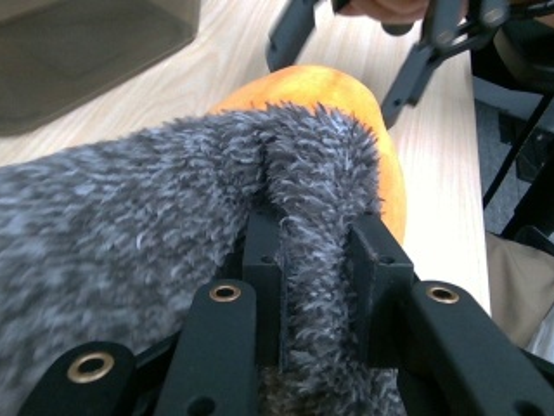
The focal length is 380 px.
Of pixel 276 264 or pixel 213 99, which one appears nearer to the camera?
pixel 276 264

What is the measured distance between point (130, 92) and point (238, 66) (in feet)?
0.303

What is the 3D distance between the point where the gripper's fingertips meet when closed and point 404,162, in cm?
19.9

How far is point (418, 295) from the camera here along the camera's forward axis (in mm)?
71

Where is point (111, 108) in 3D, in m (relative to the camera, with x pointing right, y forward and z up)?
(-0.121, 0.275, 0.073)

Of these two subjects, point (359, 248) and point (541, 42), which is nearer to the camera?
point (359, 248)

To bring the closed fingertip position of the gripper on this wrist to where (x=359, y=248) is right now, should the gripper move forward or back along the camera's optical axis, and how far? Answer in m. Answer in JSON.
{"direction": "back", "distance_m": 0.029}

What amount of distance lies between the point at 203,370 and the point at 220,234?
46 mm

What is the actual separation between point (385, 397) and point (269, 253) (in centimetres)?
4.1

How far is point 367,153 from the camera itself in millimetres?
107

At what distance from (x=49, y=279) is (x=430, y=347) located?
0.264 feet

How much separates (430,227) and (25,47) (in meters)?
0.273

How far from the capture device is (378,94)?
0.328 meters

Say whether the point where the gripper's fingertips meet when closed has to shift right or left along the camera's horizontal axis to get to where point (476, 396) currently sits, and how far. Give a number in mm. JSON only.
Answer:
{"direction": "right", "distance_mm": 16}

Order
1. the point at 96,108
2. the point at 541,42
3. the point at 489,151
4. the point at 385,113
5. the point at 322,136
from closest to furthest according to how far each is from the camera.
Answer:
the point at 322,136
the point at 385,113
the point at 96,108
the point at 541,42
the point at 489,151

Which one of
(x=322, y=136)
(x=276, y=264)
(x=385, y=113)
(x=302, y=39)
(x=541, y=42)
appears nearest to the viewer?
(x=276, y=264)

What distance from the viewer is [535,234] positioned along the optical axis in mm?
481

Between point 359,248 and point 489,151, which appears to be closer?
point 359,248

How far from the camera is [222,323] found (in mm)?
62

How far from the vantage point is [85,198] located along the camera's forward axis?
0.298 ft

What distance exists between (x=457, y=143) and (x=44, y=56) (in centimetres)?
30.3

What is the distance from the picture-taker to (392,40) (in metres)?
0.381

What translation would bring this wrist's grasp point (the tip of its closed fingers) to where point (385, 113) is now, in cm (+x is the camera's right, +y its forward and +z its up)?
(3.6, 4.6, 4.7)

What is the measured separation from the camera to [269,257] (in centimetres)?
7.7

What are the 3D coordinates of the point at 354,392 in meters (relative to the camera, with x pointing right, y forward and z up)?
(0.017, 0.080, -0.040)

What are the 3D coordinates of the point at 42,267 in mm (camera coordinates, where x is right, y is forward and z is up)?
(-53, 85, -14)

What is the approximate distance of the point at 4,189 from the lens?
0.089m
